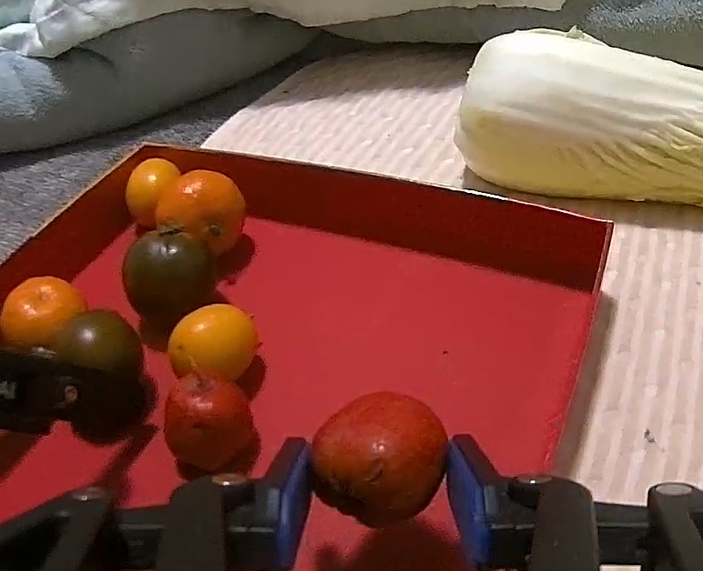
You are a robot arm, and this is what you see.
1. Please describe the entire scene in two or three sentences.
A shallow red tray holds round produce in orange, yellow, dark green and red, and a gripper in the foreground has its blue fingertips on either side of a reddish piece. A napa cabbage lies behind the tray on a pale, ribbed surface. Grey and white fabric is visible in the background, and part of a black object enters from the left.
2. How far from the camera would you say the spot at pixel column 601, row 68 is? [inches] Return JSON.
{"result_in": 10.7}
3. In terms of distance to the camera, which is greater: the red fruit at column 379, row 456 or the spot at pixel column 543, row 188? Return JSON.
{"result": "spot at pixel column 543, row 188"}
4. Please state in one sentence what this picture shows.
A gripper with blue-tipped fingers is positioned around a reddish fruit in a red tray that also contains several other small, round fruits.
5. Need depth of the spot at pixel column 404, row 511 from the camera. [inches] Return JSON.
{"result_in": 5.2}
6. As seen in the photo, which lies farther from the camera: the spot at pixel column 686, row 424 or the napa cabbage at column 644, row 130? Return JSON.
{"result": "napa cabbage at column 644, row 130"}
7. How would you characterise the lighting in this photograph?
Fairly dim, with distinct shadows.
